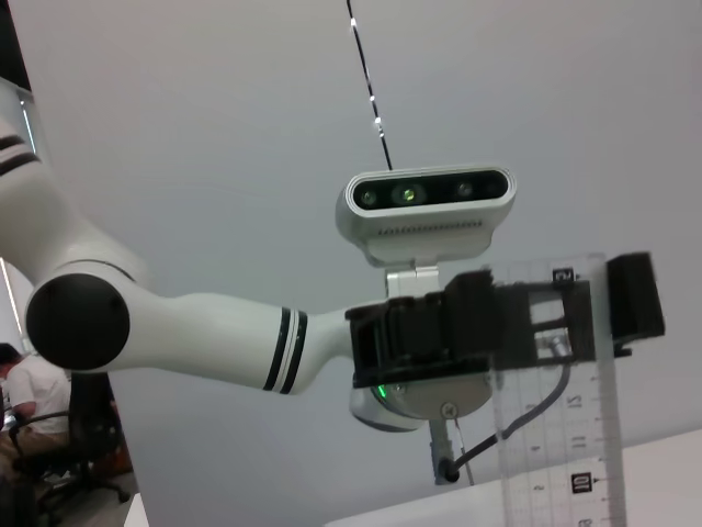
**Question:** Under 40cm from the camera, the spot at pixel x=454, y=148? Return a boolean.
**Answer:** False

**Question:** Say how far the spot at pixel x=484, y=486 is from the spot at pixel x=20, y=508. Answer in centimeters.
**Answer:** Straight line: 272.1cm.

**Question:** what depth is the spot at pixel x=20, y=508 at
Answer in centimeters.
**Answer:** It's about 283.9cm away.

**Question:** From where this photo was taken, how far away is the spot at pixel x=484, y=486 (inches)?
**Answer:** It's 30.1in away.

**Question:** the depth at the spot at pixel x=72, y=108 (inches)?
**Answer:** Approximately 31.4in.

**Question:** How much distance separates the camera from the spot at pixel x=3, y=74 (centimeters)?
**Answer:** Maybe 407.0cm.

